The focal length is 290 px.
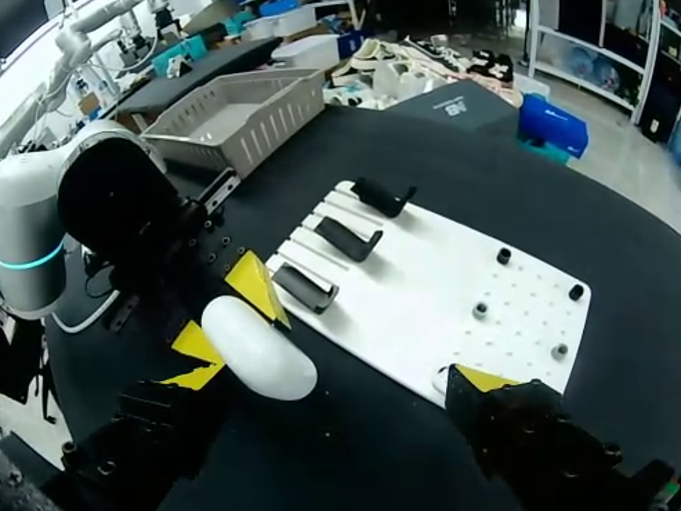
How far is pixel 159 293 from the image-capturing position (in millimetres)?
152

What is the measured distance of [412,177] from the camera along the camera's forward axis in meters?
0.334

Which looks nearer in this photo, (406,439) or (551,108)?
(406,439)

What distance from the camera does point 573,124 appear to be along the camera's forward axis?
2.768 ft

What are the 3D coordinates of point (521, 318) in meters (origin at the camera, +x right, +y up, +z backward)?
(0.150, -0.052, -0.205)

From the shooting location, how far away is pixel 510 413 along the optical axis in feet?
0.196

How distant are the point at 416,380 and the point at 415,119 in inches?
14.85

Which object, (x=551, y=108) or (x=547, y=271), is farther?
(x=551, y=108)

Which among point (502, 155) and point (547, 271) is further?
point (502, 155)

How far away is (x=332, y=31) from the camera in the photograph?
257.2 centimetres

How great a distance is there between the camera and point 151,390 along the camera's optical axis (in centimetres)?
6.6

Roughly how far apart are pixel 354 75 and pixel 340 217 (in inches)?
39.02

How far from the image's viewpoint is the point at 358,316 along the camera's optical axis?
0.790ft

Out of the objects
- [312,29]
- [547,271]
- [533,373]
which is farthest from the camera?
[312,29]

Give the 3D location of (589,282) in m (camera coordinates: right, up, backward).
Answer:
(0.245, -0.025, -0.210)

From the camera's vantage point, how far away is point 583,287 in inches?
7.90

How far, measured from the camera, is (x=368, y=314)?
0.240 meters

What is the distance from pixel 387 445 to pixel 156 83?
215.2cm

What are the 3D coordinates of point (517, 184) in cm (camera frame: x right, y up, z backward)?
(21.1, 8.6, -29.6)

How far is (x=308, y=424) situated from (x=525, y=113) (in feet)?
4.232

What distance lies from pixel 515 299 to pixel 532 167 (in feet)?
0.666

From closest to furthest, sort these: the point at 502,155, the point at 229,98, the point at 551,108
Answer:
the point at 502,155 → the point at 229,98 → the point at 551,108

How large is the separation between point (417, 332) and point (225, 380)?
0.536 ft
